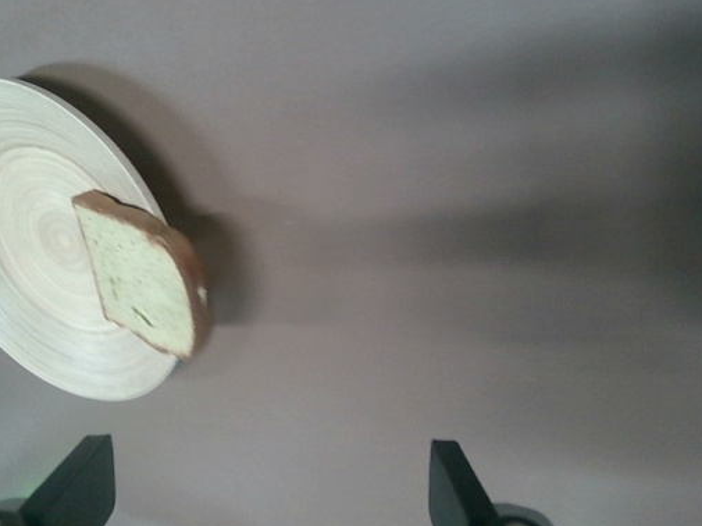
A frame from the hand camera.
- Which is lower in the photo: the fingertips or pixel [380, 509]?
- Pixel [380, 509]
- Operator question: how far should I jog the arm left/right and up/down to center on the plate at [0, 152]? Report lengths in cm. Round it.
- Left: 25 cm; up: 11 cm
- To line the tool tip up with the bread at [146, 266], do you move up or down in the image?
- Up
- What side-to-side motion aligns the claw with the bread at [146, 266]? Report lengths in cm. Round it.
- Left: 11 cm
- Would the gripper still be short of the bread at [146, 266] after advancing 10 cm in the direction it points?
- Yes
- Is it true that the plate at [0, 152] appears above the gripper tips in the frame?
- Yes
